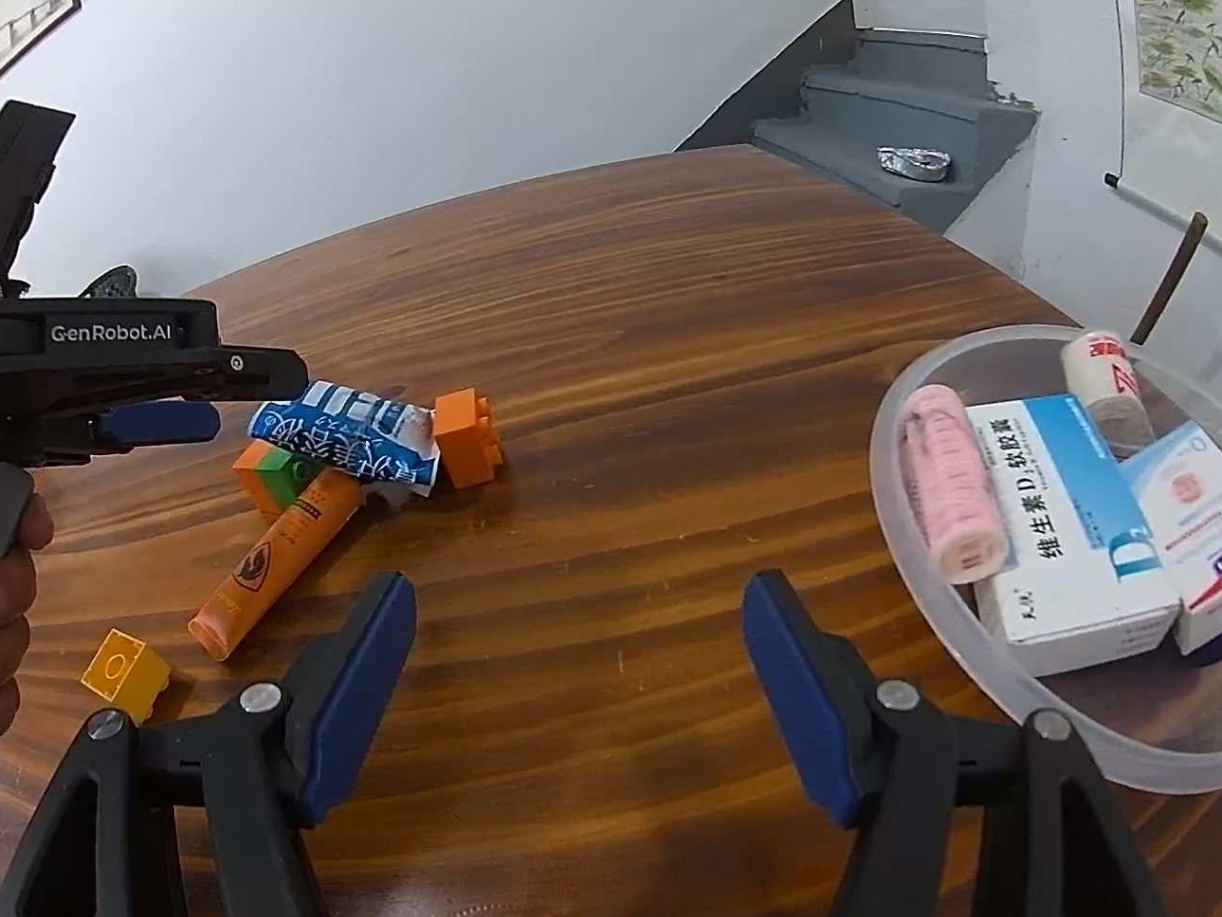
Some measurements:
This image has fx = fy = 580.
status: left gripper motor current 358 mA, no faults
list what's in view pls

There's a wooden table with toy blocks, an orange tube, a crumpled blue and white wrapper, a clear container holding rolls and boxes, black grippers with blue pads, part of a hand, and grey stairs behind.

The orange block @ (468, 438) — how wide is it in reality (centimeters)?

2.6 cm.

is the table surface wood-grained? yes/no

Yes, the table has a brown wood-grain surface.

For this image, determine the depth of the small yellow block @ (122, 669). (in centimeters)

17.0 cm.

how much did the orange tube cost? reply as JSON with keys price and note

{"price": null, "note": "can't tell the price from the photo"}

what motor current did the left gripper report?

The left gripper reported a motor current of 358 mA.

